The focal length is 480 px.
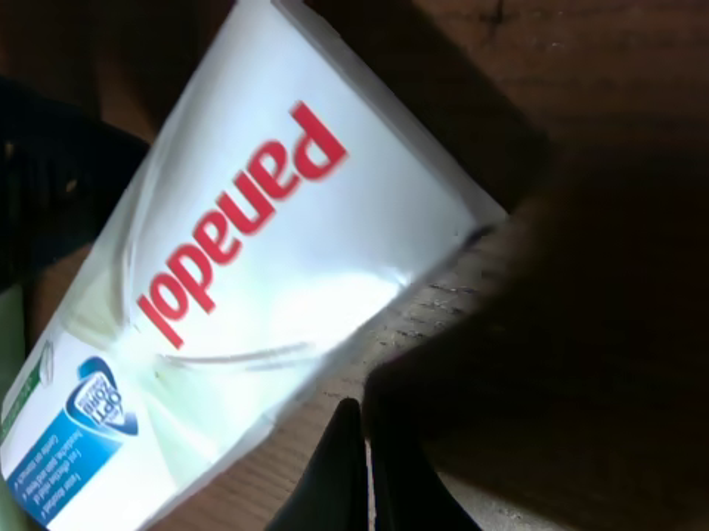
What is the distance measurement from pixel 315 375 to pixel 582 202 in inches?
2.00

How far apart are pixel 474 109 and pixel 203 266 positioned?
53mm

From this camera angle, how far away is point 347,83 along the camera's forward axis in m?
0.07

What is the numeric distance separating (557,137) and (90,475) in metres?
0.11

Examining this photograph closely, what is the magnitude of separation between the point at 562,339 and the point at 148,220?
73 millimetres

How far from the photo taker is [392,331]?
9.5 centimetres

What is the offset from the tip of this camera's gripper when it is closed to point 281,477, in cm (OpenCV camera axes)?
(-1.8, 1.6, 1.9)

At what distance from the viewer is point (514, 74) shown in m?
0.08

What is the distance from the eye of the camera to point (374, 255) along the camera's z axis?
0.220 feet

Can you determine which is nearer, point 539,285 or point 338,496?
point 338,496

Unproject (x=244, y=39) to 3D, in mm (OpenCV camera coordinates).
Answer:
(-16, -33, 70)

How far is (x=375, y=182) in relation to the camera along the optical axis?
6.5cm

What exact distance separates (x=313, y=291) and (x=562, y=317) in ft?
0.14

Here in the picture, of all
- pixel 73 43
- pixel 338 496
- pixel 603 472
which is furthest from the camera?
pixel 73 43

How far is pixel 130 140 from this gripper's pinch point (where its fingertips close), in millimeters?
76

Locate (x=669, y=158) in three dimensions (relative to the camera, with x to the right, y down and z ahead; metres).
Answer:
(0.047, -0.016, 0.070)

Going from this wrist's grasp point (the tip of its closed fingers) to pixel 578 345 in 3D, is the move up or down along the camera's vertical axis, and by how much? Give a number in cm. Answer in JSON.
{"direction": "up", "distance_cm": 2.1}

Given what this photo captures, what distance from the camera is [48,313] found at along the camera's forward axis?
14.6 cm

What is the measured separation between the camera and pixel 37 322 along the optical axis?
0.15 metres

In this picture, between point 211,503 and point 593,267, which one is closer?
point 593,267

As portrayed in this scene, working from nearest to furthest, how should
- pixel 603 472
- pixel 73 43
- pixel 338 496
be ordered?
pixel 338 496 < pixel 603 472 < pixel 73 43

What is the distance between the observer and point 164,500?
0.09 metres

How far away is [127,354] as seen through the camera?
0.291 feet

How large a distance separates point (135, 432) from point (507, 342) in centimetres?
7.2

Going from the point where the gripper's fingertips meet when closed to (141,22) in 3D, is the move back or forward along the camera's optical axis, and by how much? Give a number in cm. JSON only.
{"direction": "forward", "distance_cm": 1.9}

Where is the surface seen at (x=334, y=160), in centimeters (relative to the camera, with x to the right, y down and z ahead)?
(-0.3, -1.5, 6.7)

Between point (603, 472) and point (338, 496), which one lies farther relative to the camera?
point (603, 472)
